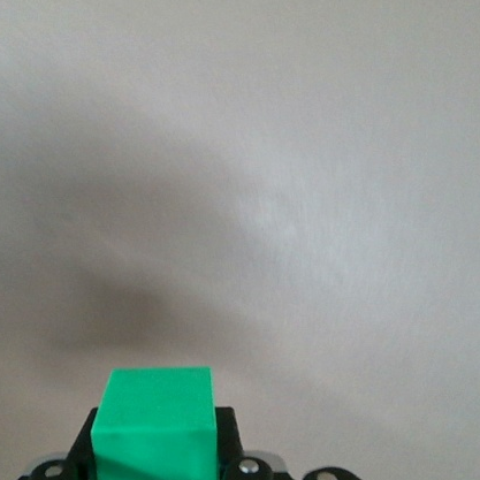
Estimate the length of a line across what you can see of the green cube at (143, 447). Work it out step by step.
Physical span: about 3.3 cm
Opposite edges: (94, 449), (216, 445)
Apparent span = sqrt((216 - 94)^2 + (449 - 445)^2) = 122 px
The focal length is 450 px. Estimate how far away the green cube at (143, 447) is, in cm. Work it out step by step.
Distance from the camera = focal length * physical span / apparent span = 450 * 3.3 / 122 = 12.2 cm
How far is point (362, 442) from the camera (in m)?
0.247
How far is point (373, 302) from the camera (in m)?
0.234
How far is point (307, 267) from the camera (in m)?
0.232
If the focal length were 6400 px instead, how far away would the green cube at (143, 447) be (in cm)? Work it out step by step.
Distance from the camera = focal length * physical span / apparent span = 6400 * 3.3 / 122 = 173.1 cm
